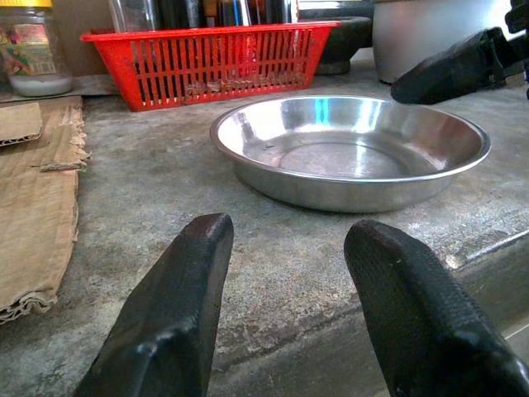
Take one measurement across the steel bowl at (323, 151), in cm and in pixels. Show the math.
Real span ~ 13.3 cm
Edges: (216, 145), (479, 162)
Span in pixels = sqrt((479 - 216)**2 + (162 - 145)**2) = 264 px
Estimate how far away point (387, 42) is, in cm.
43.9
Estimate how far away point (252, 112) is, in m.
0.25
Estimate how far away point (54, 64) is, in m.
0.42
